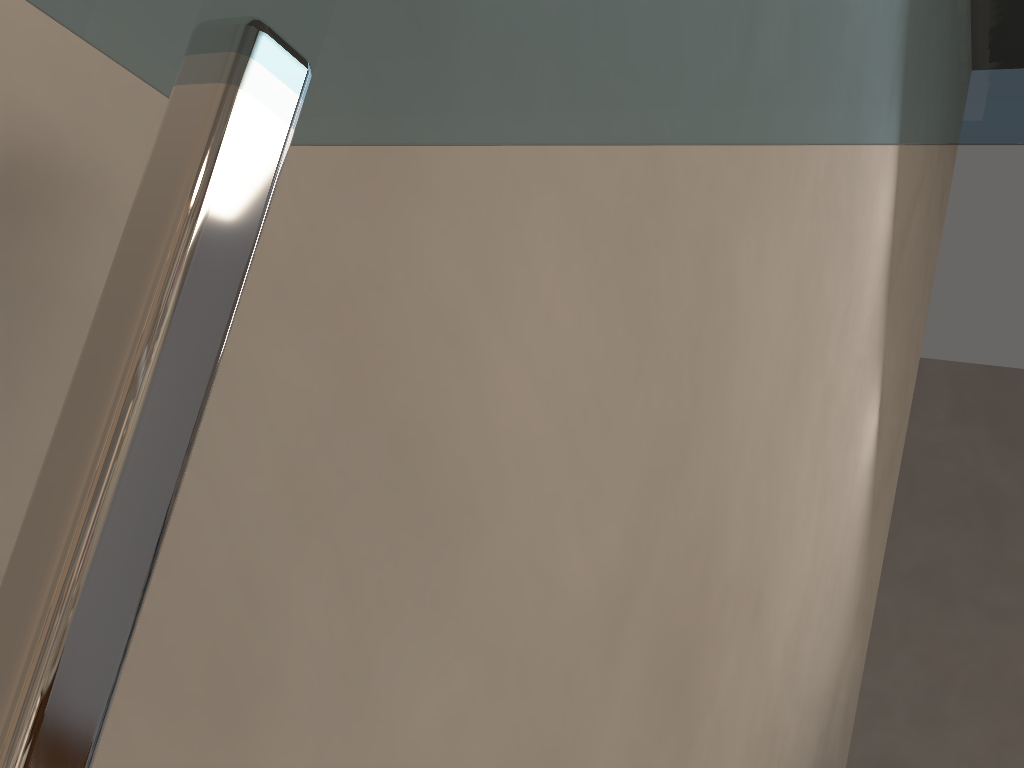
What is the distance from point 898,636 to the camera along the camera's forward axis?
5.46 metres

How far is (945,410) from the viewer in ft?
18.63

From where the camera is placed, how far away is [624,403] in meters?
0.66

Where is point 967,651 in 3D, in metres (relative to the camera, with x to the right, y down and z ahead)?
(2.742, 1.610, 5.269)

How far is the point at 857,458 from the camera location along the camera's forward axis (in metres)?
1.67

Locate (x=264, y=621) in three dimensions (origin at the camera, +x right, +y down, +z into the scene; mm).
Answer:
(-102, 98, 361)

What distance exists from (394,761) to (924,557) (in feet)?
18.96

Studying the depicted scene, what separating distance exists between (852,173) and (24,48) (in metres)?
1.21

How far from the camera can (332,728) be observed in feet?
1.34

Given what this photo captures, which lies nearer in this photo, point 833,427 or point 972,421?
point 833,427

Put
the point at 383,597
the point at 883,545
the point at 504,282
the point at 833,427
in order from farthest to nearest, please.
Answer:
the point at 883,545, the point at 833,427, the point at 504,282, the point at 383,597

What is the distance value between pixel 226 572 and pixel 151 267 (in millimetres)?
178

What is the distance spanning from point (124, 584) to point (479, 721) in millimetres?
380

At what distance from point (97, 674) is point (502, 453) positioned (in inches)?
13.08

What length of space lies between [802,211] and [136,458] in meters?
0.98

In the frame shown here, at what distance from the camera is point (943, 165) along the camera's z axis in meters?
2.23

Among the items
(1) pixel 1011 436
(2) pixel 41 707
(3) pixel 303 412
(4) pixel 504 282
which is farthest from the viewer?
(1) pixel 1011 436

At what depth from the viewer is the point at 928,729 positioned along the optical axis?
5.25 m

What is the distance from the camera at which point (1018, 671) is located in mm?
5126

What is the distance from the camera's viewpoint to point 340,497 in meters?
0.39

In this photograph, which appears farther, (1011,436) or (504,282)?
(1011,436)

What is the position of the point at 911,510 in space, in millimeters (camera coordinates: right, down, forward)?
(2562, 811, 5615)
